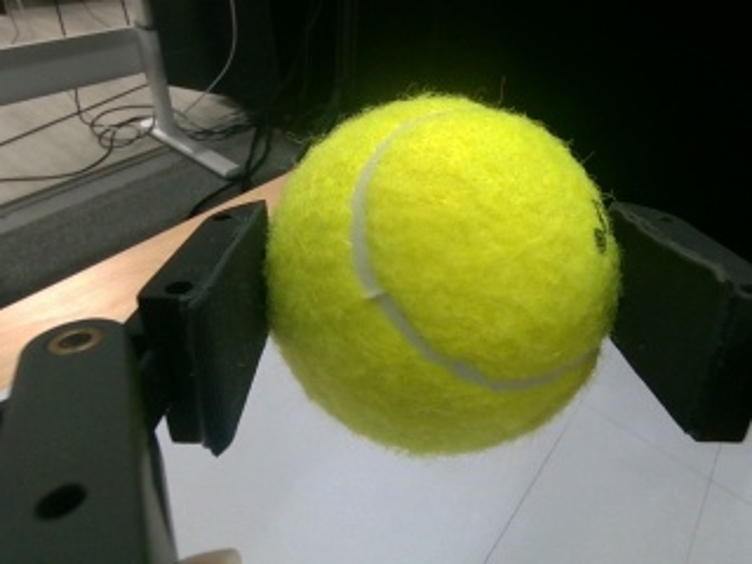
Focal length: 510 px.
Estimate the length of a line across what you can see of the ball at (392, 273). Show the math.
Real size: about 5.5 cm
Endpoints: (269, 273), (619, 273)
Size in pixels = 619 - 269 = 350 px
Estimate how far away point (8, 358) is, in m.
0.369
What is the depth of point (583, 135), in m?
1.136
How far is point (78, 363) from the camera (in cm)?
6.5
